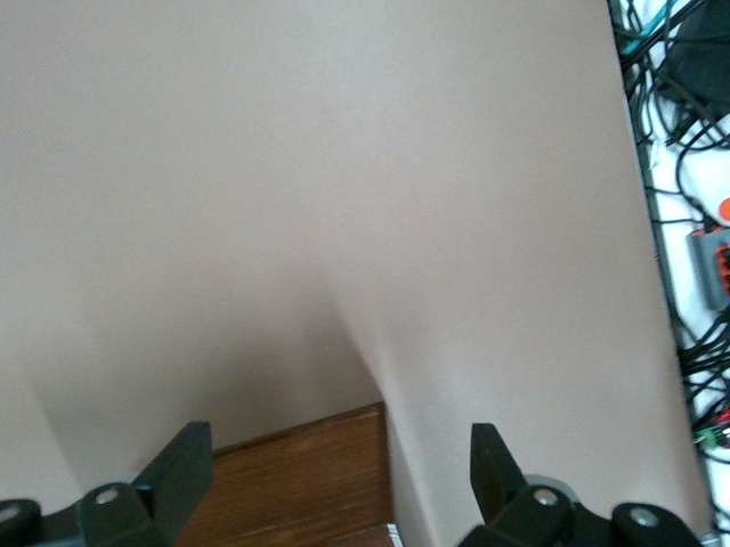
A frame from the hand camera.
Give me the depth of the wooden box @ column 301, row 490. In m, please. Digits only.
0.410
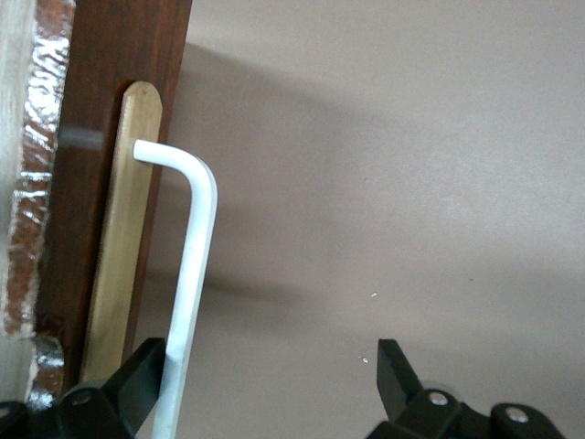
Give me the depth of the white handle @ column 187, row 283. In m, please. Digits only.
0.131
